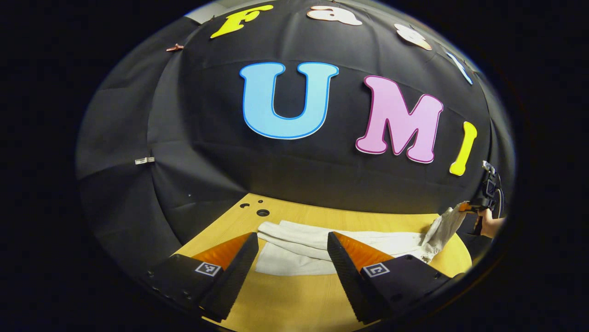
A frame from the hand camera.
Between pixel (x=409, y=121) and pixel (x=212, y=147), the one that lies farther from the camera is pixel (x=212, y=147).
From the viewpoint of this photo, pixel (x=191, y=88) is 45.2cm away.
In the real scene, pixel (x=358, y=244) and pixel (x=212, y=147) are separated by 66.3cm, point to point.
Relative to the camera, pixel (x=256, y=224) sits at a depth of 50.8cm.
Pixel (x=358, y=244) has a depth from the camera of 11.0cm.
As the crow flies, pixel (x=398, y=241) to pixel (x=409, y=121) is 48.3cm.
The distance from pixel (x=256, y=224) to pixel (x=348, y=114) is 53.8cm.
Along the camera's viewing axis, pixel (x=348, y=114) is 40.8cm out.
